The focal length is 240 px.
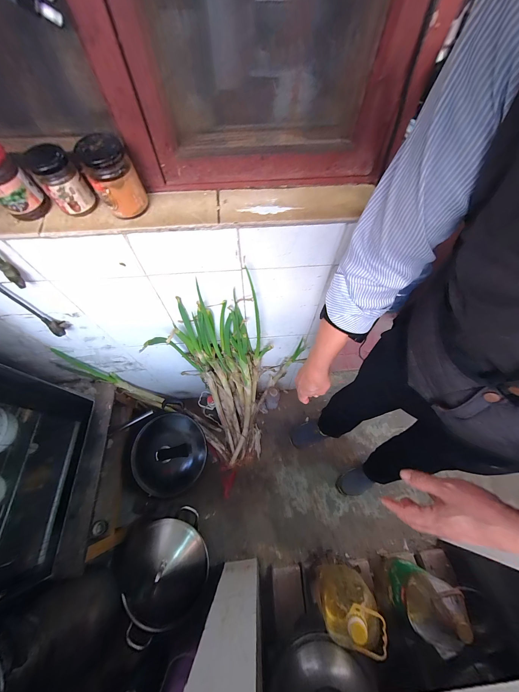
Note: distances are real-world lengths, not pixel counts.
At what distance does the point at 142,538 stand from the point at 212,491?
0.29 m

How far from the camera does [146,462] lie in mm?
1002

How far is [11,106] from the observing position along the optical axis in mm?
390

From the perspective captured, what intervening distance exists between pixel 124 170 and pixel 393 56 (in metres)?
0.40

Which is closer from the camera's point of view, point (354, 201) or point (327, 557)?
point (354, 201)

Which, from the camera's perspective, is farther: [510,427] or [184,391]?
[184,391]

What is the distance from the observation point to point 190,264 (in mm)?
493

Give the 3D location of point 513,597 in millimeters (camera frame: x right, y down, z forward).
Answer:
(835, 826, 762)

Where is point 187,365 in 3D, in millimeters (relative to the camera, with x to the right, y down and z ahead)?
(-278, 76, 926)

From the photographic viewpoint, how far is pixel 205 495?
3.425 ft

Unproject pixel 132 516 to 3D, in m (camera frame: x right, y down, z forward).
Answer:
(-0.542, 0.731, 1.023)

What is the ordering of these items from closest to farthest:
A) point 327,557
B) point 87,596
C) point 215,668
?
point 215,668 → point 87,596 → point 327,557

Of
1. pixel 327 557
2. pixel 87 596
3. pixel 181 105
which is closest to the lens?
pixel 181 105

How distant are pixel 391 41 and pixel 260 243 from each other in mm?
298

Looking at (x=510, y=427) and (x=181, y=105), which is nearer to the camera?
(x=510, y=427)

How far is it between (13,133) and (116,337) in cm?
44.1

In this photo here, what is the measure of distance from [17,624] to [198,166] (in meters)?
1.06

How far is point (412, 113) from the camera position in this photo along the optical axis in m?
0.37

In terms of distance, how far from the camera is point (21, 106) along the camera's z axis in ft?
1.26

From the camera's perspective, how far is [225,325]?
67.1 centimetres

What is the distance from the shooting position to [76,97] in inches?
14.66

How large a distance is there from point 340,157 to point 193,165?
25.4 centimetres

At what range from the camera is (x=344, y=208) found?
1.427ft
